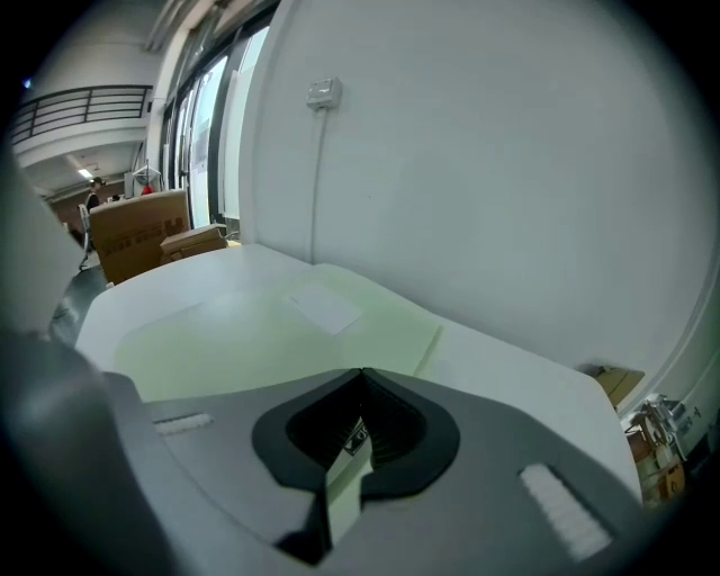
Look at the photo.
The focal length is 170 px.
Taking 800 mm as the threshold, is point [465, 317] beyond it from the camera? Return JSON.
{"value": false}
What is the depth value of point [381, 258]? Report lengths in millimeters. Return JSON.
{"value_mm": 451}
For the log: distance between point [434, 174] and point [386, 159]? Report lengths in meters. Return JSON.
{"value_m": 0.120}
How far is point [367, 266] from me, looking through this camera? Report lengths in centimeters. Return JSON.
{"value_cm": 47.5}
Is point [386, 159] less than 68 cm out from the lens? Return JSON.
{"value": true}
